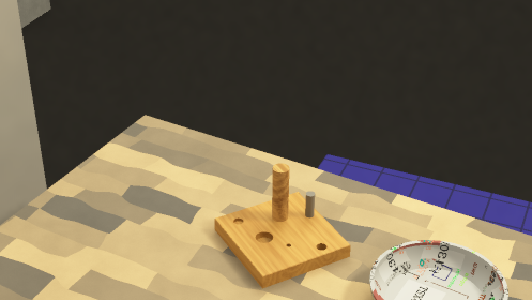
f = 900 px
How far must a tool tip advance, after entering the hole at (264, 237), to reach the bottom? ~0.6 cm.
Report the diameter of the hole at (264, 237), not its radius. ~1.5 cm.
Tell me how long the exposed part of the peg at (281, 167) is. ~5.2 cm.
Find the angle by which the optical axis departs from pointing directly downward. ~57 deg.
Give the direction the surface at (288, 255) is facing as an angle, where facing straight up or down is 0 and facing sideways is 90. ~0 deg.
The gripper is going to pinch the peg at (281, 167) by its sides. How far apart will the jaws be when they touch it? ~1.4 cm.
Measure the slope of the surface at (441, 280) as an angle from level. ~0 deg.
